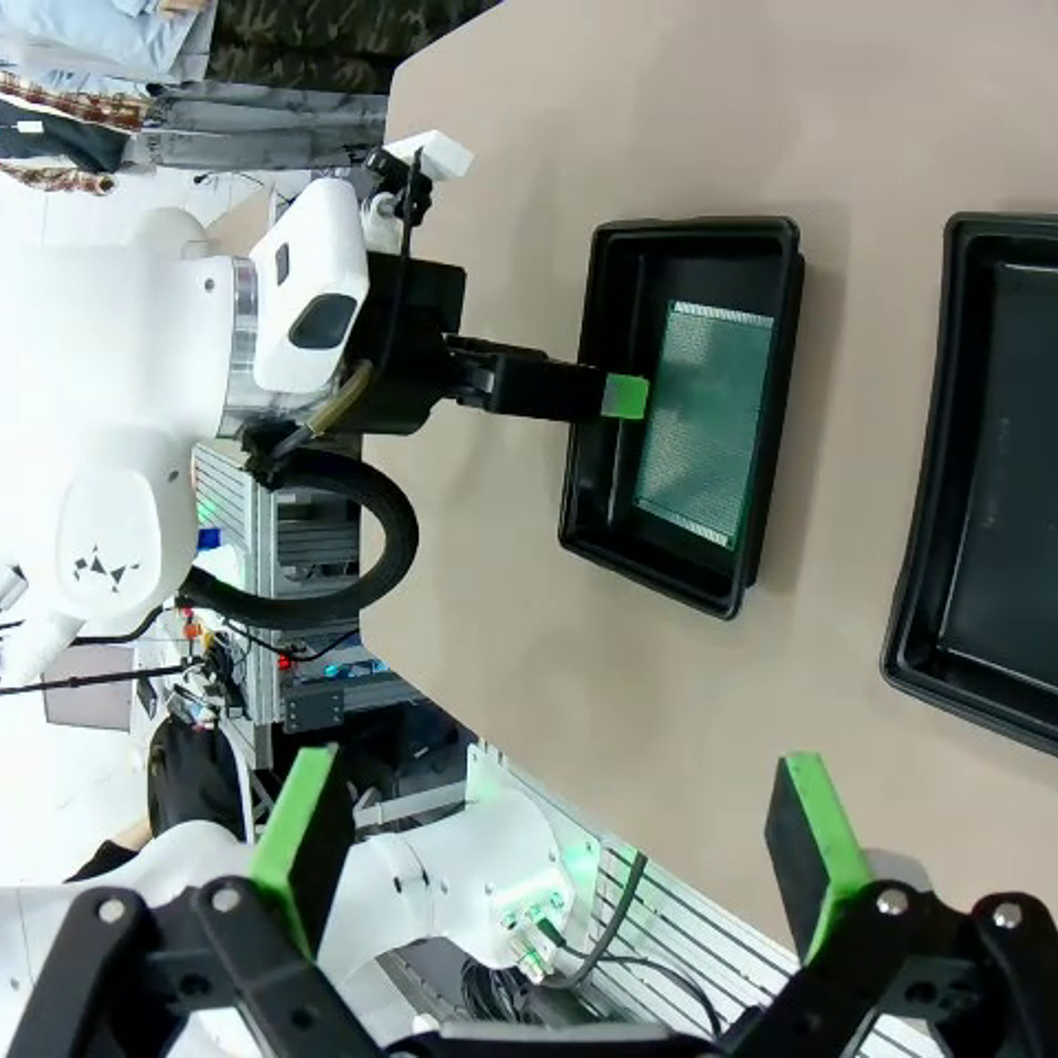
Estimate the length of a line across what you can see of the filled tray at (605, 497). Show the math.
Actual size ≈ 19.0 cm
Opposite edges: (654, 588), (703, 219)
Size in the image = √((703 − 654)² + (588 − 219)²) = 372 px
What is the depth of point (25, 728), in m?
2.452
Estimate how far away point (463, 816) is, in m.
0.785
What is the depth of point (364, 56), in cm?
169.0
